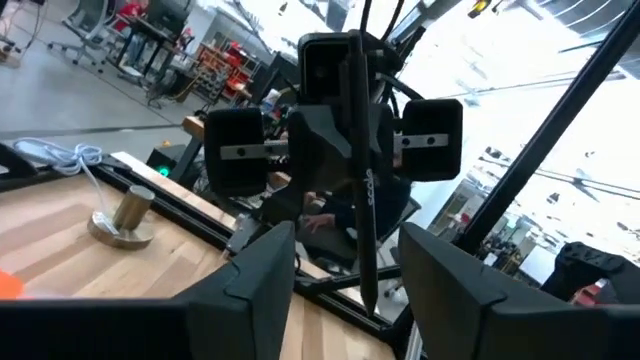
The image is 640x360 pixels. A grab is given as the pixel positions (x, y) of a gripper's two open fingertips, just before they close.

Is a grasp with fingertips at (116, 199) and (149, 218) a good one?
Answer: Yes

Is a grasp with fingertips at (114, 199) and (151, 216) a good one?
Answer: Yes

